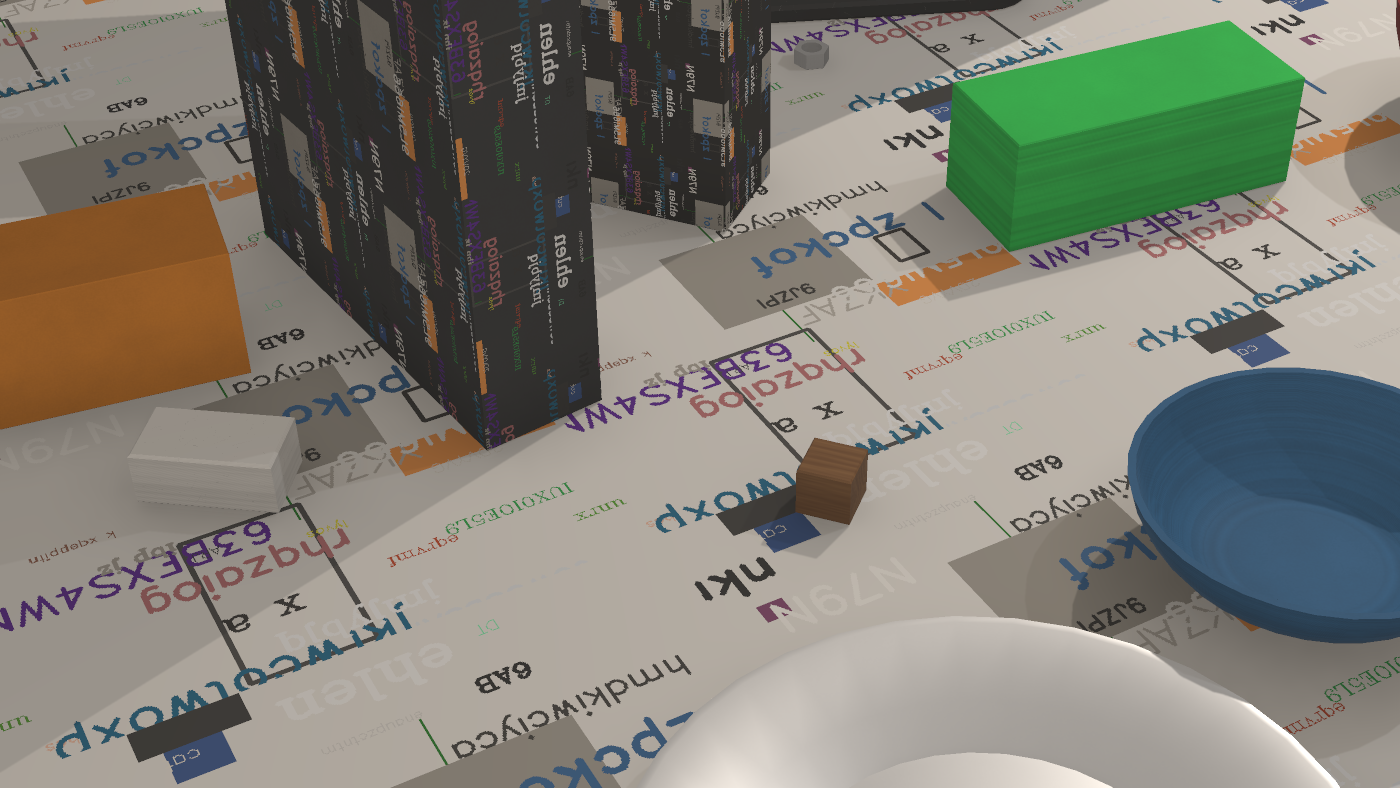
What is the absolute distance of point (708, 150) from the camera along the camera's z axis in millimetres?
917

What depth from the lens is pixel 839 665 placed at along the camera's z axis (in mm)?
702

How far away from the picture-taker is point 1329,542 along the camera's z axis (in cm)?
76.4

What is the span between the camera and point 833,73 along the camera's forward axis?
1056 millimetres

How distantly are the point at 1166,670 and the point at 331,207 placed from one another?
39.2 centimetres

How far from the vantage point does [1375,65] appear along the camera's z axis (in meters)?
1.054

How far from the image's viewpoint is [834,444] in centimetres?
78.6

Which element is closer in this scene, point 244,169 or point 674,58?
point 674,58

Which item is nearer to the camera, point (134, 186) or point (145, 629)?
point (145, 629)

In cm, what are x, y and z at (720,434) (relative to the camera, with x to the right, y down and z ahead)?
(0.8, 1.6, 82.6)

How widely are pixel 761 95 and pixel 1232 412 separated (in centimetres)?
27.4

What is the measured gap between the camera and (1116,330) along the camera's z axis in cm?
87.7

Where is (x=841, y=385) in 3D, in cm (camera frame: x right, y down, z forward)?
(5.8, -0.4, 85.0)

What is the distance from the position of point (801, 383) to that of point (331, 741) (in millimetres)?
257

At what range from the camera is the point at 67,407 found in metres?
0.840

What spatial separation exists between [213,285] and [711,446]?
21.1 centimetres

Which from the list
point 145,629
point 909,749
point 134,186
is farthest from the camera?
point 134,186
